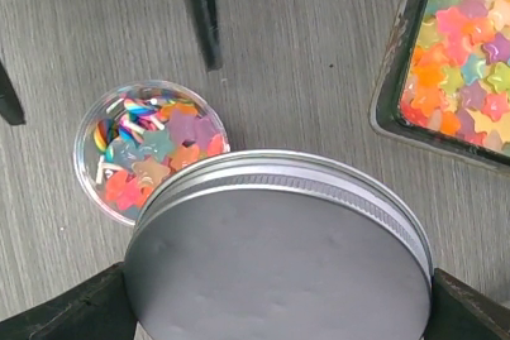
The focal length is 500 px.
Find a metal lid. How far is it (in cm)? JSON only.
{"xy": [279, 267], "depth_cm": 12.3}
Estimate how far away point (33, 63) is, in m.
0.310
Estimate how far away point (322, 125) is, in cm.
34.3
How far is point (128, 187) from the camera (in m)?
0.288
